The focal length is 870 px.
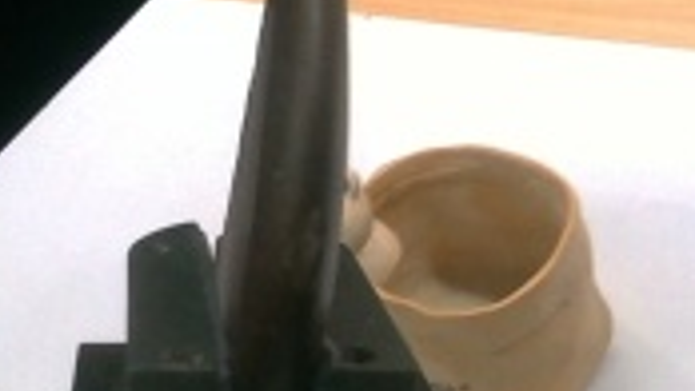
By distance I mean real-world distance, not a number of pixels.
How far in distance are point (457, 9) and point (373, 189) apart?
25.0 centimetres

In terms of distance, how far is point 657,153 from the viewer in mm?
382

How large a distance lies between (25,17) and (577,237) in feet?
3.633

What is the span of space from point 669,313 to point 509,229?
0.063 meters

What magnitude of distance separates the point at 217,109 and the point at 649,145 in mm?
235

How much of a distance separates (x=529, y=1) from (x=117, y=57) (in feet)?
0.877

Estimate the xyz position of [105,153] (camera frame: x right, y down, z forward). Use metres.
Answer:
(-0.149, -0.027, 0.522)

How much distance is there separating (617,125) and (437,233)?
11.2cm

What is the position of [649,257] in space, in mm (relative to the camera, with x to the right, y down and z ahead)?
(107, 24, 349)

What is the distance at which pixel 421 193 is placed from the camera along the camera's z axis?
32.2 centimetres

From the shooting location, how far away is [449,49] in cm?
47.5

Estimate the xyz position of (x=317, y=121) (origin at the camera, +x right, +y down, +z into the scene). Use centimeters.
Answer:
(-0.3, -0.6, 7.7)

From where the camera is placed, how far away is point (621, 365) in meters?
0.322

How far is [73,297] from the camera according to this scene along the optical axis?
1.452 ft

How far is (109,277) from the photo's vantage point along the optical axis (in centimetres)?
44.5

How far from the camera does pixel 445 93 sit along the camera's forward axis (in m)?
0.452

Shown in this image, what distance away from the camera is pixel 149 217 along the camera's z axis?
467 mm

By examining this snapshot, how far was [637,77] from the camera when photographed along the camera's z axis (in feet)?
1.364
